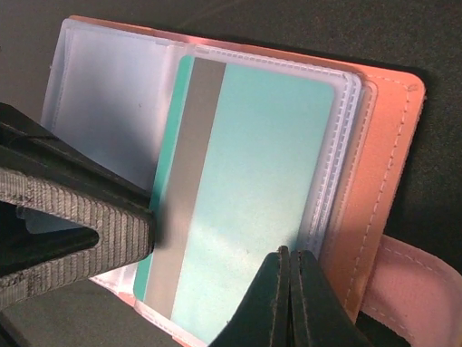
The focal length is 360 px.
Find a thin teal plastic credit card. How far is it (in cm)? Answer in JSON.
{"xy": [245, 129], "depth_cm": 10.5}
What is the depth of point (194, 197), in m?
0.113
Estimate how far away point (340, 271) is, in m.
0.093
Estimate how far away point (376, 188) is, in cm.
9.0
